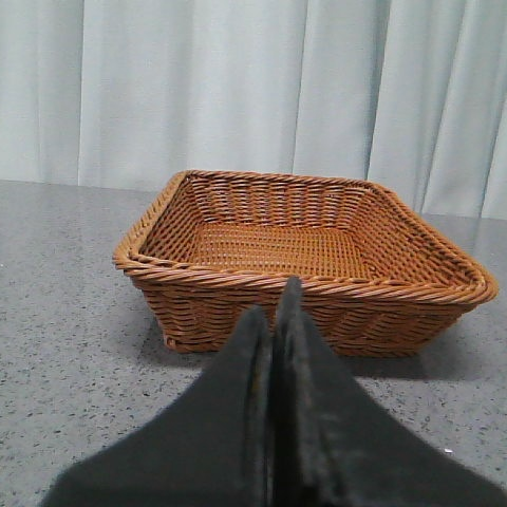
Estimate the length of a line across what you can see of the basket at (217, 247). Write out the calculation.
True size ≈ 23.9 cm
Edge pixels: (114, 259), (482, 268)
Size in the image = √((482 - 114)² + (268 - 259)²) = 368 px
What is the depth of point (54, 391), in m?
0.29
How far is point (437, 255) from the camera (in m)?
0.40
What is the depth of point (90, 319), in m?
0.37
